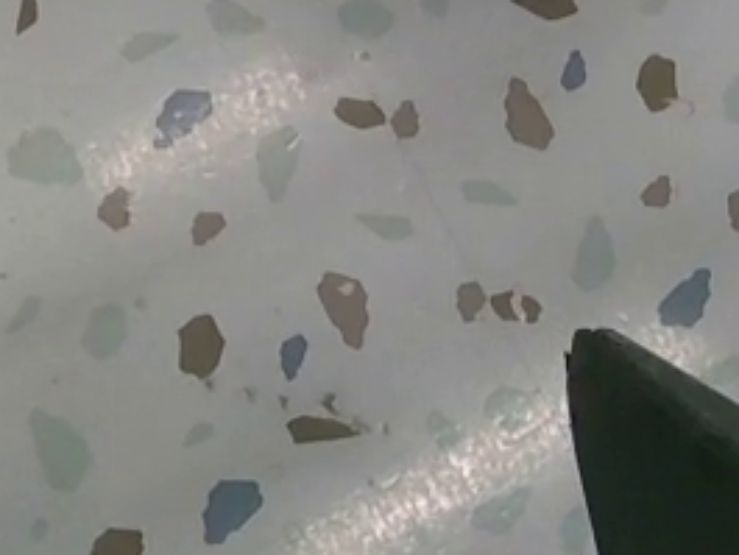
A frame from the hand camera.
### What is the distance between the point at <71, 62> and the point at <149, 18>, measured point to point? I need it in cm.
Looks like 2.4 centimeters.

### camera to the point at <149, 18> distance pls
I need it in cm.
28.6 centimeters from the camera.

### the point at <718, 478> or the point at <712, 199> nearer to camera
The point at <718, 478> sits closer.

### Give the depth of the point at <71, 62> relative to the camera. I need it in cm.
Estimated at 28.2 centimeters.

### Distance of the point at <238, 85> from the lens? I need it in cm.
28.9 centimeters from the camera.

### Tell me how far it is between the point at <210, 469> and the point at <712, 199>. I need it in cm.
They're about 15.6 centimeters apart.

